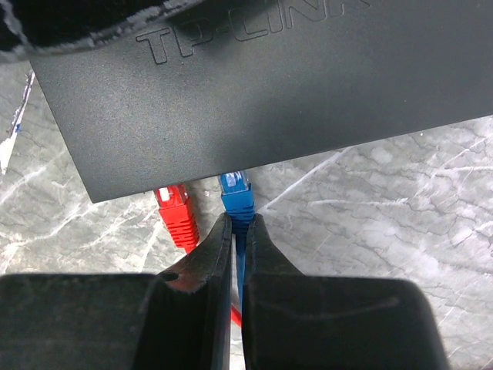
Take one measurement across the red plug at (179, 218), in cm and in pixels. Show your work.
True size ≈ 1.3 cm
Edge pixels: (165, 222), (194, 216)
Size in pixels = √((194 - 165)² + (222 - 216)²) = 30 px
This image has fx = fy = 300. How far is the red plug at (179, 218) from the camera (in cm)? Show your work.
Distance = focal length · true size / size in pixels = 300 · 1.3 / 30 = 13.0 cm
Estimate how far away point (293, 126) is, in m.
0.111
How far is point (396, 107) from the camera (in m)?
0.107
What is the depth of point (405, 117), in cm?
10.8
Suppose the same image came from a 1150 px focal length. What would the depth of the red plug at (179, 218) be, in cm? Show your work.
Distance = focal length · true size / size in pixels = 1150 · 1.3 / 30 = 49.8 cm
